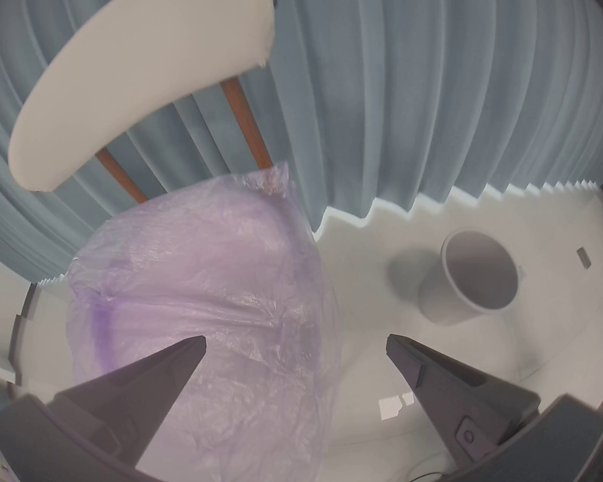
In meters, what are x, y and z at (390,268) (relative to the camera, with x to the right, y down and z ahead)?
(0.312, 0.094, 0.648)

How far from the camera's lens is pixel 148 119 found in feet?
1.23

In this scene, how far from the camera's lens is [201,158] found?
20.02 inches

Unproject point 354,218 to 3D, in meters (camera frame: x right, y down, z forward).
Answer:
(0.220, -0.094, 0.793)

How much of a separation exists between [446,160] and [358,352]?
0.70m

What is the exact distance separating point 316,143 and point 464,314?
60.5cm

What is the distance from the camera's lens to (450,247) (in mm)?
442

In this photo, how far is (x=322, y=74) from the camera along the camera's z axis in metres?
0.39

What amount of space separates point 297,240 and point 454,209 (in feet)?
2.74

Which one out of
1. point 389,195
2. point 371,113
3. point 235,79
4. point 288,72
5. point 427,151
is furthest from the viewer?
point 389,195

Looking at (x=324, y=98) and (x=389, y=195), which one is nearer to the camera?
(x=324, y=98)

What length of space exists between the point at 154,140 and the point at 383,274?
824 millimetres

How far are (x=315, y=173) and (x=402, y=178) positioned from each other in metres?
0.32

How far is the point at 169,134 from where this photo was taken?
0.43 metres

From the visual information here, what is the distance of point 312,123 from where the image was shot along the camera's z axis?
0.48 m

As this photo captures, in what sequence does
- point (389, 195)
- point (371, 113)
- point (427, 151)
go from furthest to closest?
point (389, 195) → point (427, 151) → point (371, 113)

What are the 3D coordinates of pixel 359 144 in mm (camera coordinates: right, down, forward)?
(167, -273, 510)

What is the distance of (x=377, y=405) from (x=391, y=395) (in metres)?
0.05

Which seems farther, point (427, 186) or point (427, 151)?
point (427, 186)

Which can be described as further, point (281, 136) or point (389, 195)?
point (389, 195)

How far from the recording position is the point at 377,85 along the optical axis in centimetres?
39.1

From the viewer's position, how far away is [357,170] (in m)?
0.59

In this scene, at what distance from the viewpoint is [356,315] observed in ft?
1.90
